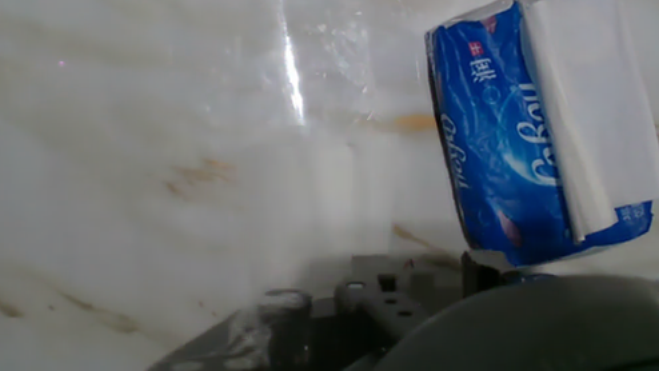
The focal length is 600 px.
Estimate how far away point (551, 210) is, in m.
0.323
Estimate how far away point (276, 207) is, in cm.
36.8
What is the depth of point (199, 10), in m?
0.372
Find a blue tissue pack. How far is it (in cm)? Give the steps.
Position in the image: (492, 130)
Opposite edges: (473, 12), (572, 254)
Size in the image = sqrt((572 - 473)^2 + (254 - 12)^2) = 261 px
Actual size: about 14.2 cm
Distance from the camera = focal length * actual size / size in the image = 600 * 14.2 / 261 = 32.6 cm
